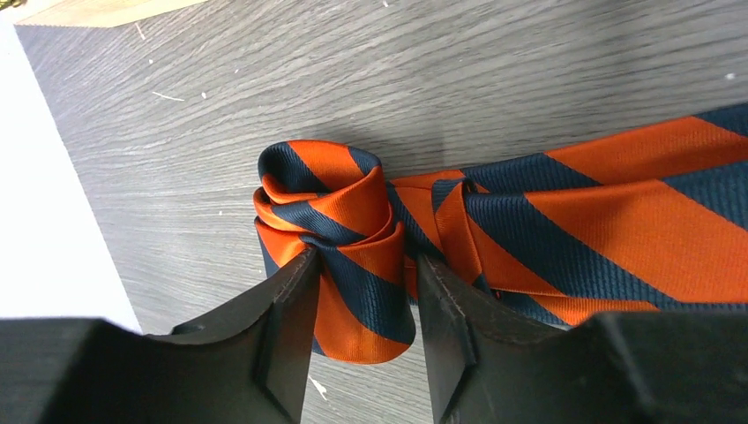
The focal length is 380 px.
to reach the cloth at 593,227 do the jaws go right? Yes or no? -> Yes
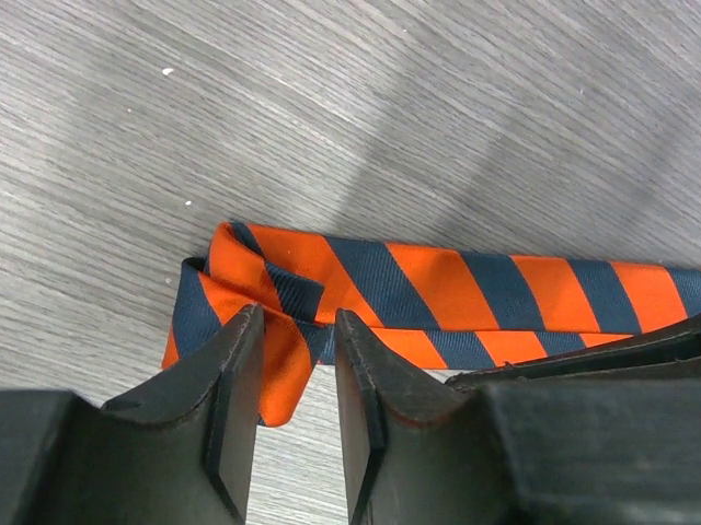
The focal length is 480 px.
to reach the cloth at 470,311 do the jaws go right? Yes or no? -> Yes
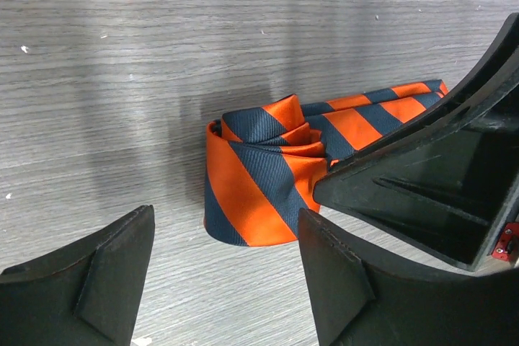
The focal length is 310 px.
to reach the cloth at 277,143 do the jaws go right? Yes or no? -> Yes
